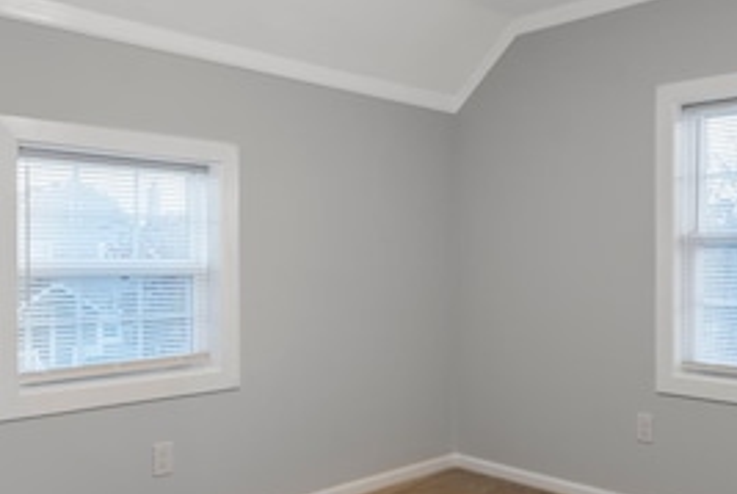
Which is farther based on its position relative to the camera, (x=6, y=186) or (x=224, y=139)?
(x=224, y=139)

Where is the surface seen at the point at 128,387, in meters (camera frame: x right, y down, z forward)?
(-0.96, 0.58, 3.24)

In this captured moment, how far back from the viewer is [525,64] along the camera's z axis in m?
4.17

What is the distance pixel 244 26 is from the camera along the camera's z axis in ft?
11.6

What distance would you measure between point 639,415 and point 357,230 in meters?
1.68

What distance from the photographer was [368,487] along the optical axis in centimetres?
403

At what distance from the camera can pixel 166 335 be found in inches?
137

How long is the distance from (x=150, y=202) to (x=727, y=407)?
2637mm

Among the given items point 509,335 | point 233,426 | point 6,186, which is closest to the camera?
point 6,186

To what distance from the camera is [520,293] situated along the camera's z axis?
4.14 metres

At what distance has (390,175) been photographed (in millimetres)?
4233

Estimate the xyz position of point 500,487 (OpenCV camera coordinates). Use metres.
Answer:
(0.72, 1.29, 4.05)

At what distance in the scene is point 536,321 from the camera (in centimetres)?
406

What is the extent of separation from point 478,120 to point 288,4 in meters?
1.36

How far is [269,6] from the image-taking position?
350 centimetres

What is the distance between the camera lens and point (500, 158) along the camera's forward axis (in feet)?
14.0

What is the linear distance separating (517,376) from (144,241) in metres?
2.02

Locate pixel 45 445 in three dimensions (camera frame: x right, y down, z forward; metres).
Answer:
(-1.20, 0.76, 3.03)

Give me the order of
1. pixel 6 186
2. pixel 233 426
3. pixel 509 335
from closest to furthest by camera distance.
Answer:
1. pixel 6 186
2. pixel 233 426
3. pixel 509 335

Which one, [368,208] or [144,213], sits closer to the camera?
[144,213]

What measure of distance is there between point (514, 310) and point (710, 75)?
5.02 feet

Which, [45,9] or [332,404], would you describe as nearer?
[45,9]

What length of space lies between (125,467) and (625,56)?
2.88 m
